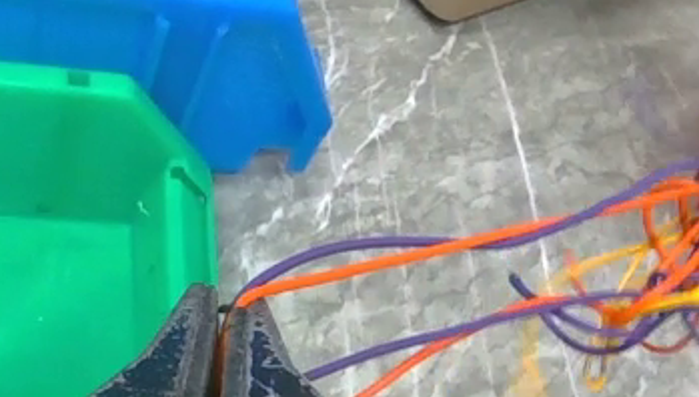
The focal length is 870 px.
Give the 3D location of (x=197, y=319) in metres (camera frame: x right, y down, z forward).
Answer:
(-0.022, 0.017, 0.123)

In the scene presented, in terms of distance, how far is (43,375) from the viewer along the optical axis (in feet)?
0.951

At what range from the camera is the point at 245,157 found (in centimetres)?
35.6

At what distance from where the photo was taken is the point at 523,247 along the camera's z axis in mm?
413

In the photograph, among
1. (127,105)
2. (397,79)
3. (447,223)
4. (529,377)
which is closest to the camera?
(127,105)

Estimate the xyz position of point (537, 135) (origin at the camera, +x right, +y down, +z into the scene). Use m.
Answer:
(0.096, -0.033, 0.460)

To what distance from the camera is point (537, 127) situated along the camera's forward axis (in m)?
0.464

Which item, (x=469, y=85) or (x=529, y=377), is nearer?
(x=529, y=377)

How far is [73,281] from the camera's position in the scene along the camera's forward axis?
31.2 cm

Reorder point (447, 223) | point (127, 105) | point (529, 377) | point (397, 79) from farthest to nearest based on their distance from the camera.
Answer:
point (397, 79) > point (447, 223) > point (529, 377) > point (127, 105)

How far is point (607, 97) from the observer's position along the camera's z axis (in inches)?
19.72

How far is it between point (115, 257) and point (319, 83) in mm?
102

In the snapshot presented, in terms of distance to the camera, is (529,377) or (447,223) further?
(447,223)

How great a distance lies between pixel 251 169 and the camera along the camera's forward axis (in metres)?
0.375

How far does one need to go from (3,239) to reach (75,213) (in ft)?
0.092

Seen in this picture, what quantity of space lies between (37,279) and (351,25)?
8.65 inches

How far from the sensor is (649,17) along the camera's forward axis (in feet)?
1.846

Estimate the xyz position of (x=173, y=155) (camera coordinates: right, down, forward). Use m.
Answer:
(-0.063, -0.015, 0.301)

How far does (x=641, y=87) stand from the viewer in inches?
20.39

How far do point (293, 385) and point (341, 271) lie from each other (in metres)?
0.260

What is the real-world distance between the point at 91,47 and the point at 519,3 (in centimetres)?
31.5

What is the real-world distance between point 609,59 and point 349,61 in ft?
0.568

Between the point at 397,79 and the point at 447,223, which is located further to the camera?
the point at 397,79
